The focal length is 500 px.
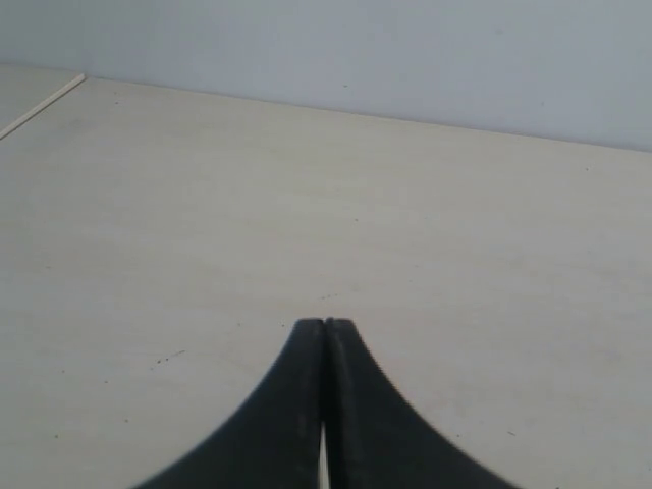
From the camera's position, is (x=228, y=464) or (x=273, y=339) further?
(x=273, y=339)

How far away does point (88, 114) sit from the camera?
0.602m

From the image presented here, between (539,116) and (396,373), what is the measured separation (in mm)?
464

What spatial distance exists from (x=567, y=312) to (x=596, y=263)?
83mm

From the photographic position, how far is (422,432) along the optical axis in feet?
0.237

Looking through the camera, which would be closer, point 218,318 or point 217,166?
point 218,318

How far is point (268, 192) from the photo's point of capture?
497mm

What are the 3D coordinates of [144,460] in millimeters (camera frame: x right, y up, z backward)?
(-96, -127, -269)

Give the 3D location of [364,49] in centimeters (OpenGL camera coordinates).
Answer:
(5.0, 21.5, -62.7)

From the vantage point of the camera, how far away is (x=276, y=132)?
60.8 cm

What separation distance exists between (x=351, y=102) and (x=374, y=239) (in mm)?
286

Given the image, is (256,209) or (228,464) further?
(256,209)

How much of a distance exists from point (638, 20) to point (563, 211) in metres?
0.249

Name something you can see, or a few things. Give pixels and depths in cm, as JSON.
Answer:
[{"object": "table", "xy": [203, 224], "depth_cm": 44.3}]

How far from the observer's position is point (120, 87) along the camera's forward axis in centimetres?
67.7

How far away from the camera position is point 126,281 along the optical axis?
0.377 meters

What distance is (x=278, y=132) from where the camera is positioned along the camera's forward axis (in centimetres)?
60.8

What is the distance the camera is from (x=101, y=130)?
0.571m
